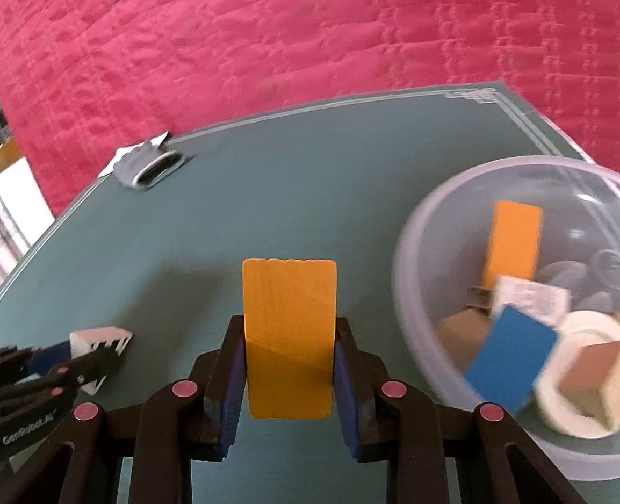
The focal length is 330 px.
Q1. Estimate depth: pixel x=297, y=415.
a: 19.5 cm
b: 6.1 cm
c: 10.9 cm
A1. c

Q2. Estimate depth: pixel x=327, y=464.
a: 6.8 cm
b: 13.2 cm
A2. b

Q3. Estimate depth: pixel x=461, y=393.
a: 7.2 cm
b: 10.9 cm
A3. b

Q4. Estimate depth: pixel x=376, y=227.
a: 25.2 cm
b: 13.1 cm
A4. a

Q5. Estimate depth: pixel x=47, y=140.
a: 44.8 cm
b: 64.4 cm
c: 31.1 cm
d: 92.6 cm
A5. b

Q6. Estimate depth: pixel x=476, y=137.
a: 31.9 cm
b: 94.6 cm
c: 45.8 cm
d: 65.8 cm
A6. a

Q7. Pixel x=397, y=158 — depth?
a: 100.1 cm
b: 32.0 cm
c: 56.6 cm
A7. b

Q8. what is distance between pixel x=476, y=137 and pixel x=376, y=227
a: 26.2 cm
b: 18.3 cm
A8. b

